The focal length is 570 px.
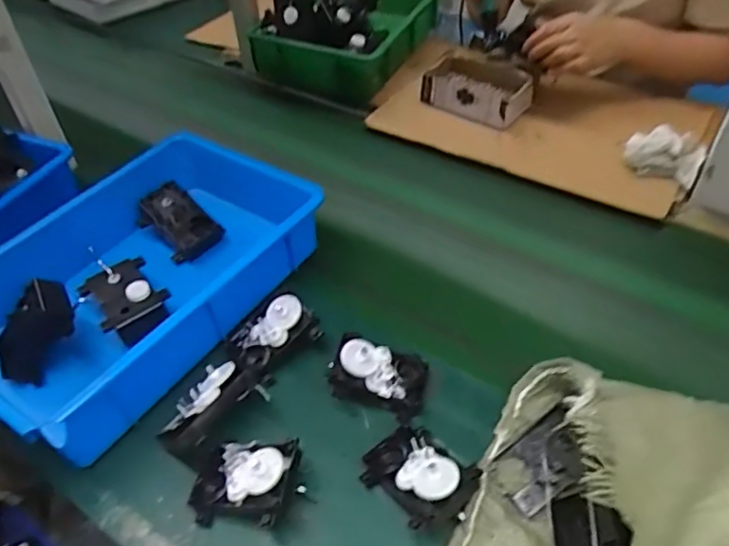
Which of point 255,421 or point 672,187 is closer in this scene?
point 255,421

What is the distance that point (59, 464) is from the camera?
56.5 centimetres

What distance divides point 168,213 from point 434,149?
45.9 cm

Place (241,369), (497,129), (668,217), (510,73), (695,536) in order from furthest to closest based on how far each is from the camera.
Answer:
(510,73)
(497,129)
(668,217)
(241,369)
(695,536)

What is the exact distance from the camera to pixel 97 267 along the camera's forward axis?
697 mm

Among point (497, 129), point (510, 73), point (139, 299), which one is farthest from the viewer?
point (510, 73)

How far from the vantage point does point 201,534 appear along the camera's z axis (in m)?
0.53

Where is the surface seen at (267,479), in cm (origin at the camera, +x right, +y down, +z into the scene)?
(-8.7, 18.5, 50.7)

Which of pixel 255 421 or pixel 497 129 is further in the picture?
pixel 497 129

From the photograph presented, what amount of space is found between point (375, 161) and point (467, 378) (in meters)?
0.47

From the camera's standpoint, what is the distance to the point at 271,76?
3.719 feet

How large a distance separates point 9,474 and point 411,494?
0.92m

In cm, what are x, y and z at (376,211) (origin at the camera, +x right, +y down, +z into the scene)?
(1.8, -9.3, 86.3)

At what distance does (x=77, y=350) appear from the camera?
2.133 ft

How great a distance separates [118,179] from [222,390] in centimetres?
33.7

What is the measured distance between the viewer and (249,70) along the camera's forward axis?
3.800 feet

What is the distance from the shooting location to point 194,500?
53.0 centimetres

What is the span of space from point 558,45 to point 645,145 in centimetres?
22.1

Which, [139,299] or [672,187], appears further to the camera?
[672,187]

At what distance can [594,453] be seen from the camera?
1.405 ft

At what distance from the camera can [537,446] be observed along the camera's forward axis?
1.791ft

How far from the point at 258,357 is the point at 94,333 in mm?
192

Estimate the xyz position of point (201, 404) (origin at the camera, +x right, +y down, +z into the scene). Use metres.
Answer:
(-0.165, 0.133, 0.572)
